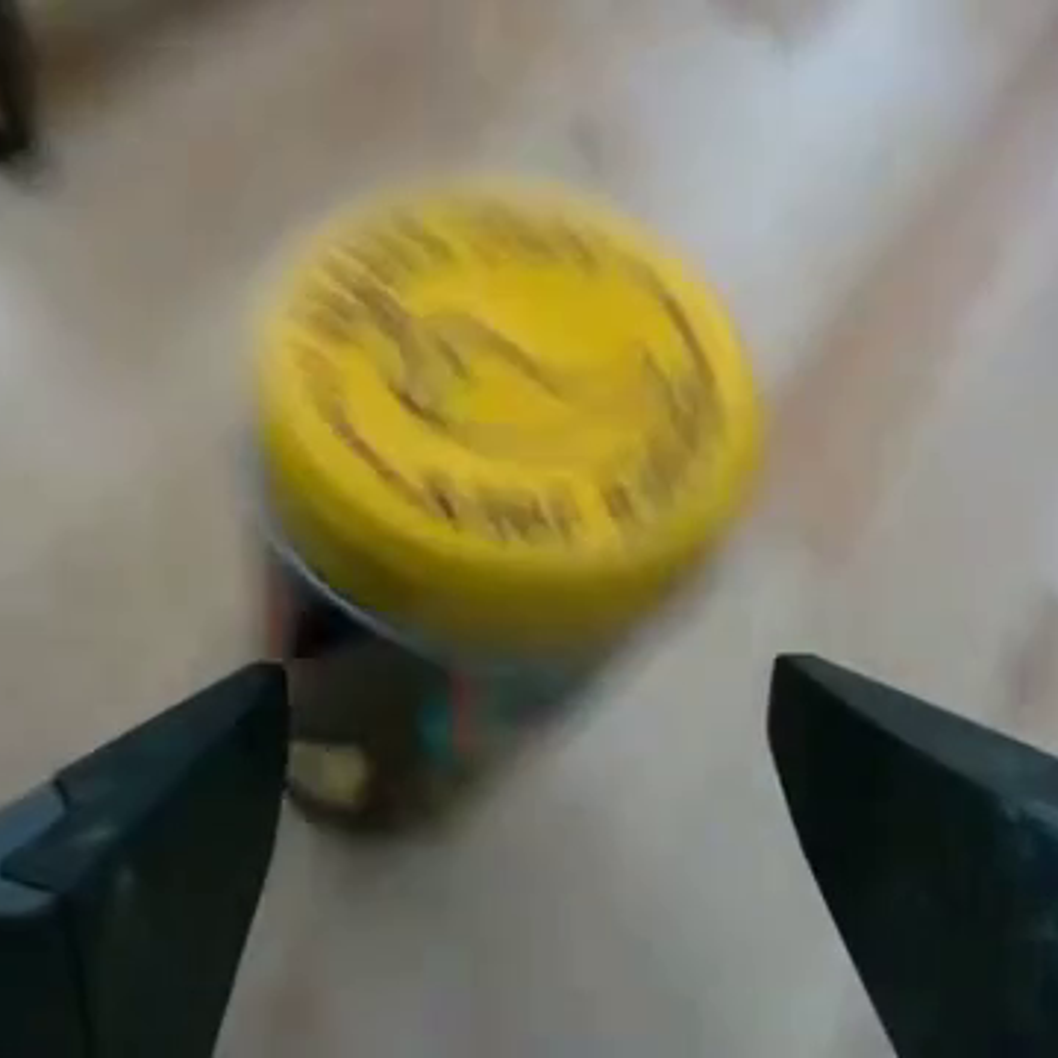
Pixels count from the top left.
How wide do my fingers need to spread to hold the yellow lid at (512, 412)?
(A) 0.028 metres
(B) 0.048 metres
(B) 0.048 metres

